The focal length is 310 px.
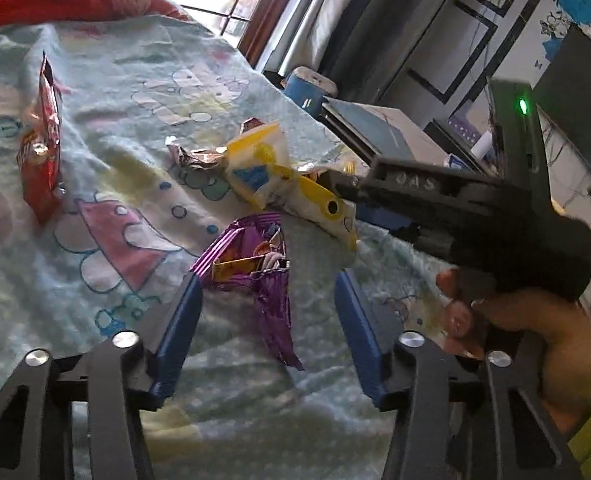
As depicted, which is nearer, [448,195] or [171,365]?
[171,365]

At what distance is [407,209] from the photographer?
0.150 metres

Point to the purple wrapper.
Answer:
(260, 273)

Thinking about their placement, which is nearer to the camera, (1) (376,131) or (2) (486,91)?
(1) (376,131)

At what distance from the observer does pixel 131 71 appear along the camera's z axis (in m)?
0.224

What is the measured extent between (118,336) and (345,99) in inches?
96.33

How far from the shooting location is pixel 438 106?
2115 millimetres

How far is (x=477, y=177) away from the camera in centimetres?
12.4

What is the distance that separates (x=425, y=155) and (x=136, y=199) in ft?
3.611

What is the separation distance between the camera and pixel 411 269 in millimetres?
247

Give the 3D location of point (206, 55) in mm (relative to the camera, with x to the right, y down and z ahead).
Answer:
(-102, -216, 310)

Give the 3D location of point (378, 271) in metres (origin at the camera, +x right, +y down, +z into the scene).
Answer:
(0.060, 0.023, 0.220)

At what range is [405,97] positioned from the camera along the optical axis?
2.248 metres

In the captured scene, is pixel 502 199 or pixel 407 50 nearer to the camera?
pixel 502 199

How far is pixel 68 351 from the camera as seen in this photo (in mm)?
91

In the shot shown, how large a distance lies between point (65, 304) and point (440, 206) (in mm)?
167

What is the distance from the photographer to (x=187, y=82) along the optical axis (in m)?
0.257

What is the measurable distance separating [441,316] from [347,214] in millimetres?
118
